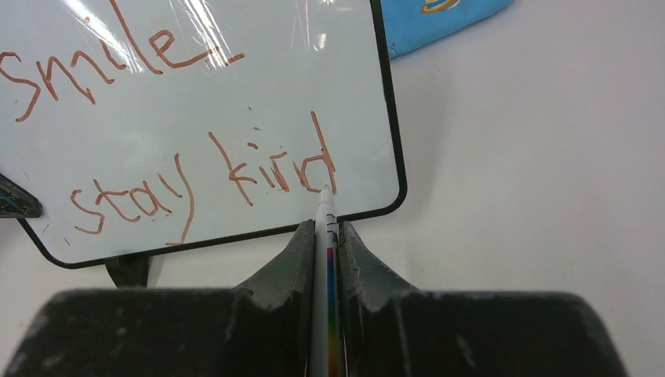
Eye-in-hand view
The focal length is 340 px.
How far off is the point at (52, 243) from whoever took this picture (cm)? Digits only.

27.1

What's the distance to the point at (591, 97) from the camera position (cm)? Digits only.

30.2

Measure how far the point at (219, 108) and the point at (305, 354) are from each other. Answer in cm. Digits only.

17.3

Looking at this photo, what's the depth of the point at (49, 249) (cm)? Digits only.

27.5

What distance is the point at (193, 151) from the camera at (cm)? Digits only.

23.1

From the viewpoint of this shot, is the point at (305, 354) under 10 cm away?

yes

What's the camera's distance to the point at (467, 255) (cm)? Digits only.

25.5

